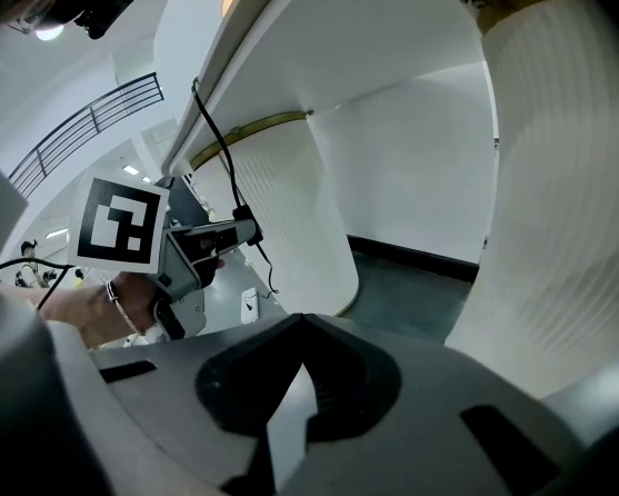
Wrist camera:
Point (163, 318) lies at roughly 117 mm from the camera.
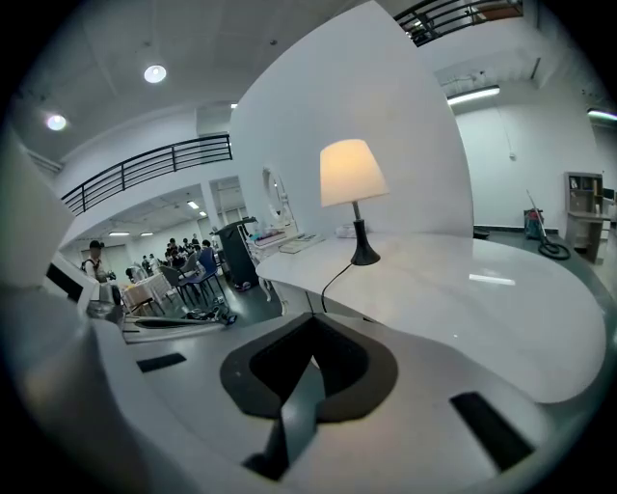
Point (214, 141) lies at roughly 3115 mm from the camera.
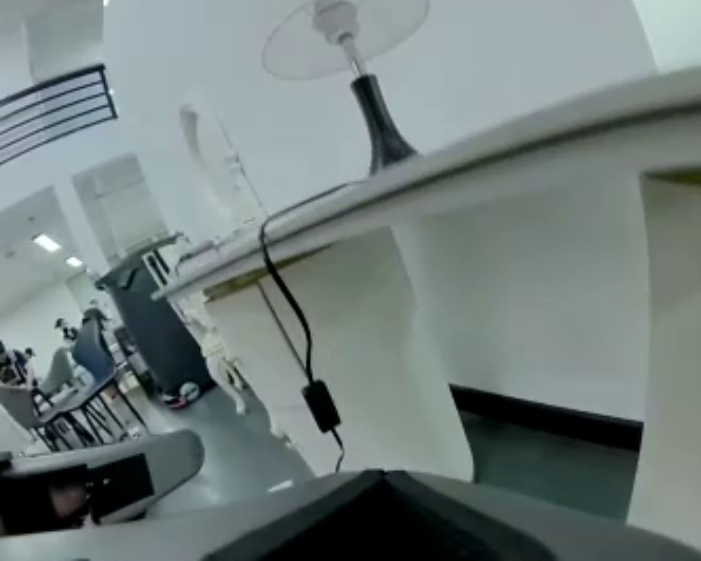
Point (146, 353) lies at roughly 1982 mm from the camera.
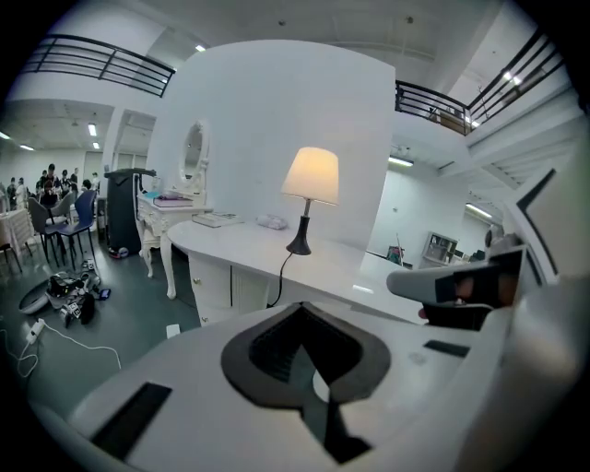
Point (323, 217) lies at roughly 812 mm from the camera.
